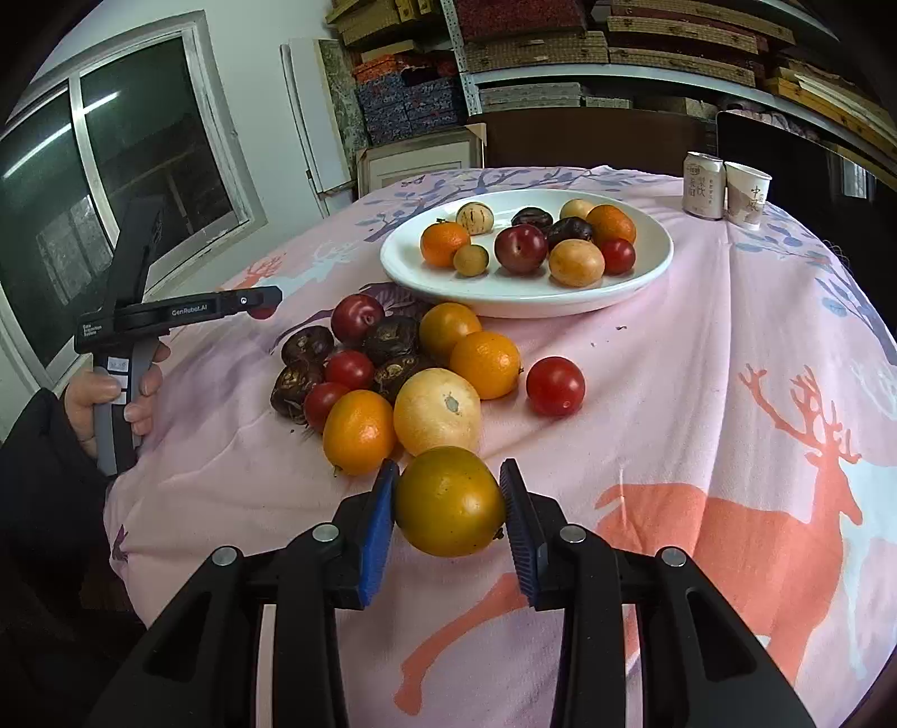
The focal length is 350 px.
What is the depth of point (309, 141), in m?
1.178
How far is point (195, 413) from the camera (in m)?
0.229
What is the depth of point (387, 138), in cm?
136.1
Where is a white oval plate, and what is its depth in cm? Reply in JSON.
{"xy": [652, 248], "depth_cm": 23.5}
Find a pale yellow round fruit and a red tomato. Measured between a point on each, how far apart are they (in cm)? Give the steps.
Pale yellow round fruit: at (577, 208), depth ≈ 28.4 cm
Red tomato: at (555, 382), depth ≈ 15.8 cm
Gap across the image ≈ 18.0 cm
Depth gap = 28.4 - 15.8 = 12.6 cm
Distance = √(gap across the image² + depth gap²) = √(18.0² + 12.6²) = 22.0 cm
